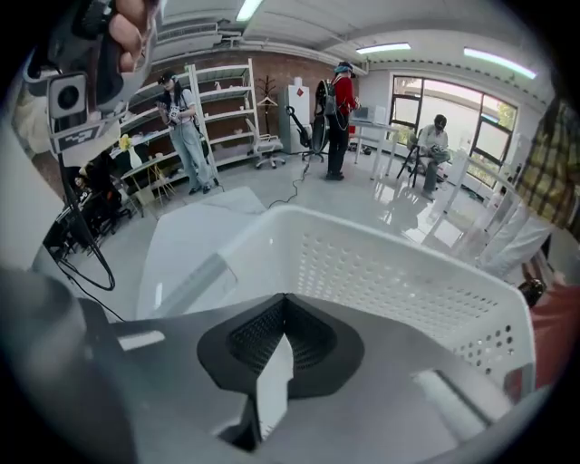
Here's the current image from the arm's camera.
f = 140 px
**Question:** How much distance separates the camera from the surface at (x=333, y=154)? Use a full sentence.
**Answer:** From where the picture was taken, the surface at (x=333, y=154) is about 167.0 cm away.

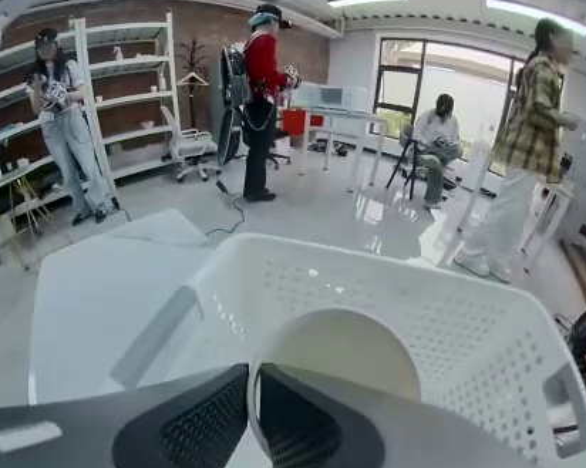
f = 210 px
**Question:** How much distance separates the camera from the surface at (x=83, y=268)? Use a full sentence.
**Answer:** From where the picture was taken, the surface at (x=83, y=268) is about 41.3 cm away.

